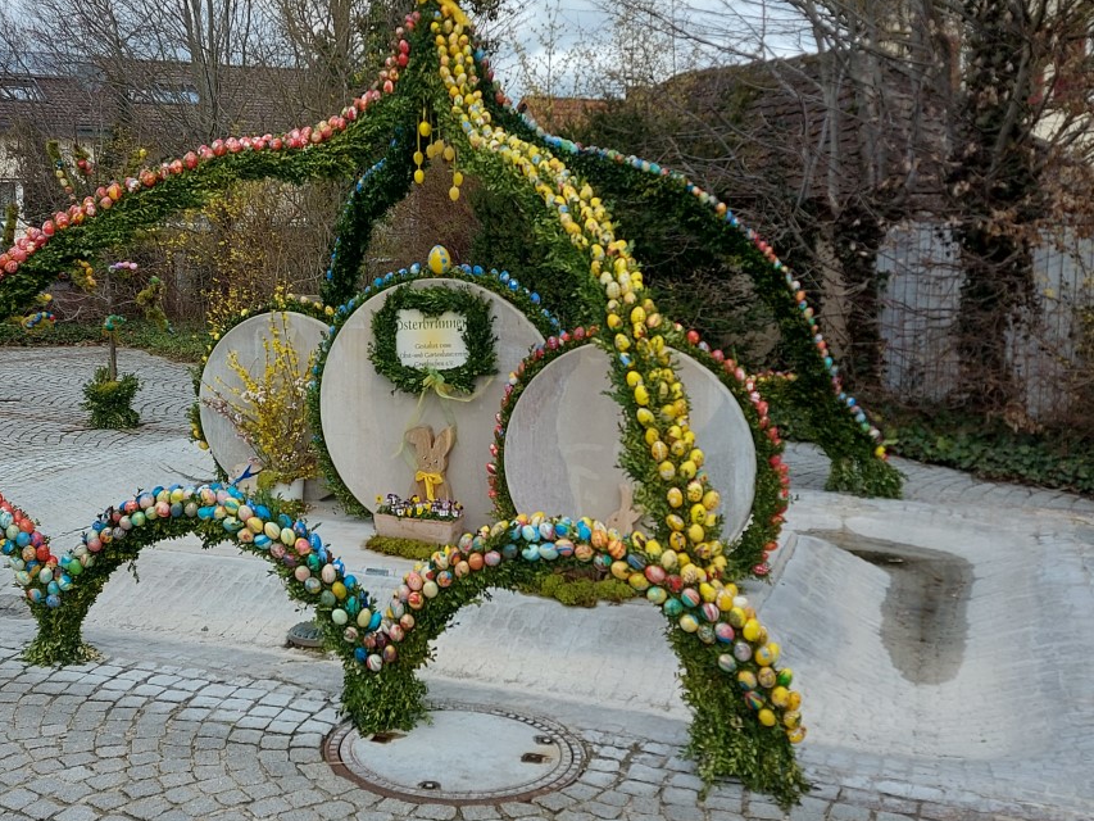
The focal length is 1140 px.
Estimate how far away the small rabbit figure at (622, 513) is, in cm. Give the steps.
Opposite edges: (631, 484), (613, 530)
Physical size: about 30.0 cm
Apparent size = sqrt((631 - 613)^2 + (530 - 484)^2) = 49 px
Distance = focal length * physical size / apparent size = 1140 * 30.0 / 49 = 698.0 cm
